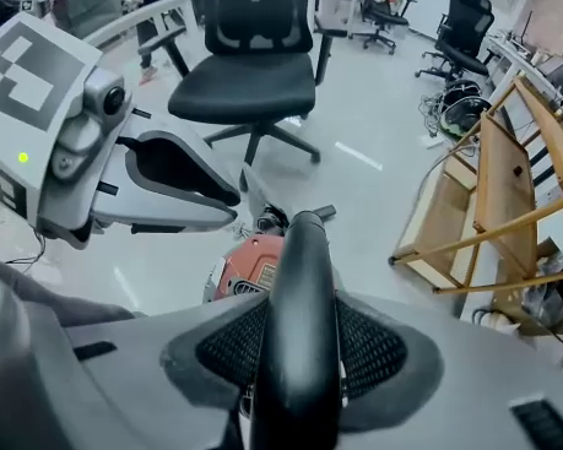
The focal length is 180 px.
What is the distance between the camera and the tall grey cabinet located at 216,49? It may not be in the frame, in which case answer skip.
skip
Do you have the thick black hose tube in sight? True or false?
true
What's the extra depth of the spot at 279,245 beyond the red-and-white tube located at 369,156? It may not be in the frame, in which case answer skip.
skip
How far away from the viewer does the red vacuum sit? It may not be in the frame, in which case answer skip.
Somewhere near 31.6 cm.
